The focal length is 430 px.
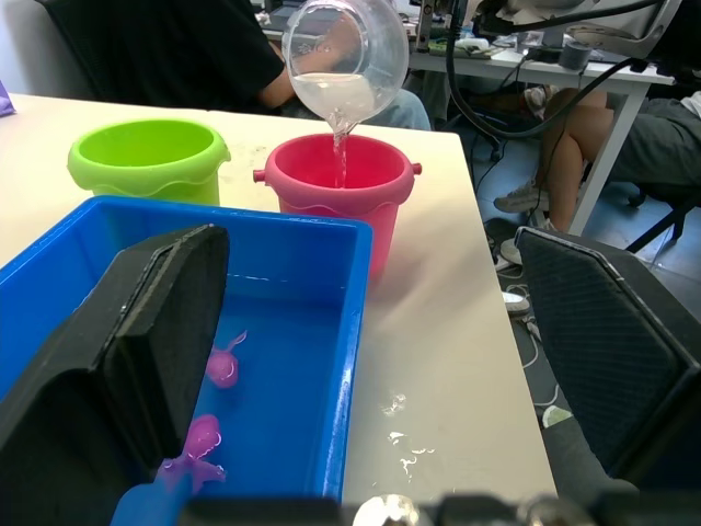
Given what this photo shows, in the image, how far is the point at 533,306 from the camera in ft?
0.305

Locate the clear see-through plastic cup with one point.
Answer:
(345, 48)

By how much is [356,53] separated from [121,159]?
0.213 meters

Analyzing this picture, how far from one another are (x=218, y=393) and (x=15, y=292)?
0.382 feet

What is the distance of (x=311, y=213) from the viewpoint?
11.56 inches

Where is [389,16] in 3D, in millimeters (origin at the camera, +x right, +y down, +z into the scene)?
(28, -171, 292)

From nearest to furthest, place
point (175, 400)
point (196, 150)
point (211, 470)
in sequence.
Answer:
point (175, 400)
point (211, 470)
point (196, 150)

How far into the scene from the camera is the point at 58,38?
81.3 cm

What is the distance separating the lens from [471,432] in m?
0.240

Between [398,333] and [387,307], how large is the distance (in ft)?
0.092

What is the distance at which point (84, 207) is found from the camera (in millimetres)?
270

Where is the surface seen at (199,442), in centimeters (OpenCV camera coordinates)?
(-7.1, 8.4, 20.3)

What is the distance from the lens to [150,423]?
0.063 meters

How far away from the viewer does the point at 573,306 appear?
0.251ft

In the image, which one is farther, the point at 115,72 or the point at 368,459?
the point at 115,72

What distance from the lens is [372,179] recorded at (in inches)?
14.41

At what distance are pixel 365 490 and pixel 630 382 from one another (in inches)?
6.94

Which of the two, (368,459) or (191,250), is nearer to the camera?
(191,250)
